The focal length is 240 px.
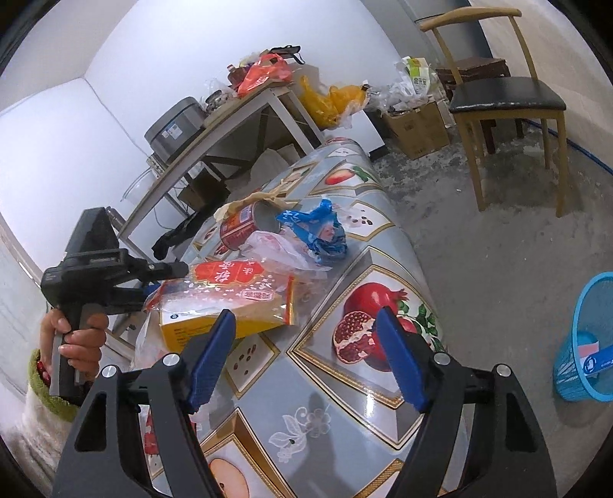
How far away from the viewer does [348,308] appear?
0.192 m

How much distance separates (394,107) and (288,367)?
1.396 metres

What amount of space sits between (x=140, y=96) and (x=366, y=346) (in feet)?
9.129

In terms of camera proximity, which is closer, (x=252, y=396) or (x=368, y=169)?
(x=252, y=396)

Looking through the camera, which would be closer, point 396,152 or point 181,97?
point 396,152

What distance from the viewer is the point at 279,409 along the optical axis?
16.0 centimetres

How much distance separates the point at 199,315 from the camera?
17.8 cm

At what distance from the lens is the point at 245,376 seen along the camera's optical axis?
209mm

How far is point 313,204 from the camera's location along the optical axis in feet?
1.239

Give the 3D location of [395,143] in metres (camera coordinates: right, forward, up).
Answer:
(0.615, 1.373, 0.739)

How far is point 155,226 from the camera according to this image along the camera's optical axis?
1.472m

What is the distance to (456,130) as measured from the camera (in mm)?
1122

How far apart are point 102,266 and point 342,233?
0.765 ft

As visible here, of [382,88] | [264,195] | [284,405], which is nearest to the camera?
[284,405]

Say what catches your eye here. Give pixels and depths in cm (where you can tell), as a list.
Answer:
- fruit-print tablecloth (345, 414): 12.8 cm
- blue basket (586, 337)

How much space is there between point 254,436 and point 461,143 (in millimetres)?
1509

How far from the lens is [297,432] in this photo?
0.445 ft

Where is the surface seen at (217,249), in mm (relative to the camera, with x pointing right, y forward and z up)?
(-197, 518, 9)
